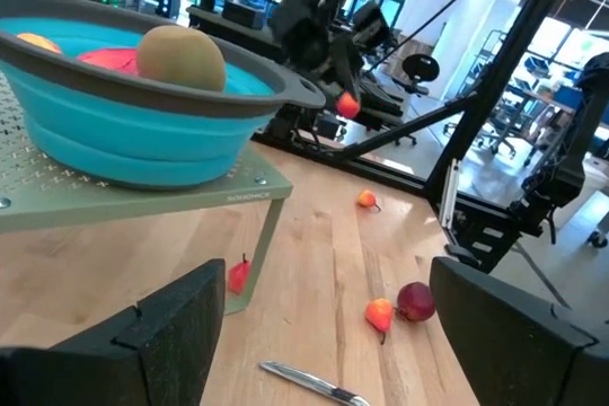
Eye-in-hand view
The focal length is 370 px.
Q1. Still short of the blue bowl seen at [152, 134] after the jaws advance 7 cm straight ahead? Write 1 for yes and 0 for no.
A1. 1

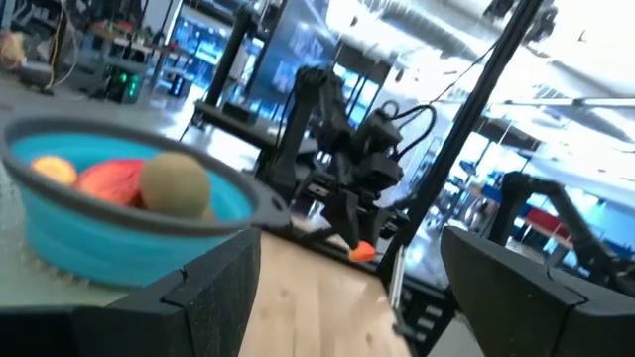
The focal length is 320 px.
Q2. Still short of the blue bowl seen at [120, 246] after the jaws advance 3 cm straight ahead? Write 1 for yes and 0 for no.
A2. 1

